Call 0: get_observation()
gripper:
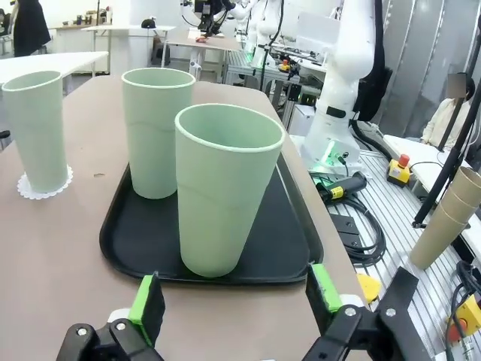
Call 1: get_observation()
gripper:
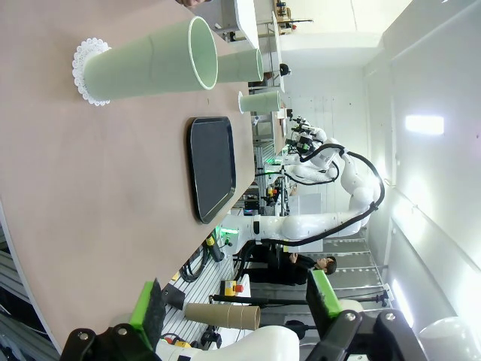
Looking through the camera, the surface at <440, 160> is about 239.8 cm away.
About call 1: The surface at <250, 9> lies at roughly 130.6 cm from the camera.
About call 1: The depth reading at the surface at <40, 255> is 23.0 cm.
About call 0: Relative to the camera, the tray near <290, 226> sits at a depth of 35.6 cm.
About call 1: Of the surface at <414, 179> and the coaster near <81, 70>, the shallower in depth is the coaster near <81, 70>.
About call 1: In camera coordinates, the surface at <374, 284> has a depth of 394.0 cm.
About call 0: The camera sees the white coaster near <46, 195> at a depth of 30.7 cm.
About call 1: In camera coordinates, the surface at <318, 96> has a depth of 429.6 cm.
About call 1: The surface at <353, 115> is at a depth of 426.4 cm.
